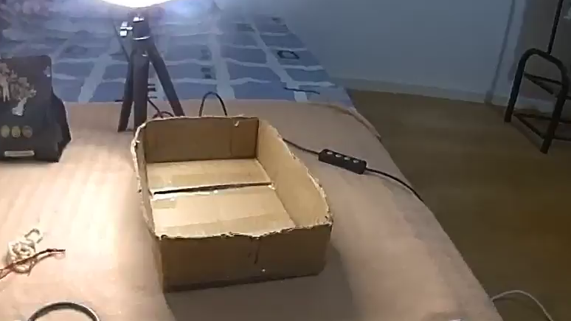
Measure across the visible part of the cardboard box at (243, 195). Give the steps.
Actual size ≈ 20.1 cm
Endpoints: (143, 206), (320, 188)
Size in pixels = √((320 - 143)² + (206 - 188)²) = 178 px
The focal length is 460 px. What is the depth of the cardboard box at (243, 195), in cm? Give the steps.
Distance from the camera = focal length · actual size / size in pixels = 460 · 20.1 / 178 = 51.9 cm
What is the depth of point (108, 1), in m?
0.549
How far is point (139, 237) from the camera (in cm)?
47.8
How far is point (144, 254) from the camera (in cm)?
45.5
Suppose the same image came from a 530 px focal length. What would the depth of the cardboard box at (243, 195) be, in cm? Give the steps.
Distance from the camera = focal length · actual size / size in pixels = 530 · 20.1 / 178 = 59.8 cm
